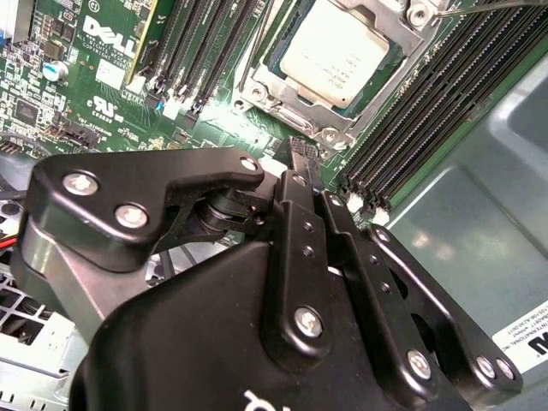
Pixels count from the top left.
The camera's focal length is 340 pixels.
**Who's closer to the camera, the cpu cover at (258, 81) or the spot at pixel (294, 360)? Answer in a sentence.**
Of the two, the cpu cover at (258, 81) and the spot at pixel (294, 360), the one nearest the camera is the spot at pixel (294, 360).

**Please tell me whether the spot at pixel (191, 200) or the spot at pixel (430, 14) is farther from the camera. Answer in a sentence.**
Of the spot at pixel (191, 200) and the spot at pixel (430, 14), the one farther from the camera is the spot at pixel (430, 14).

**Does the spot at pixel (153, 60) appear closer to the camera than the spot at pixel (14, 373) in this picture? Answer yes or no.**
yes

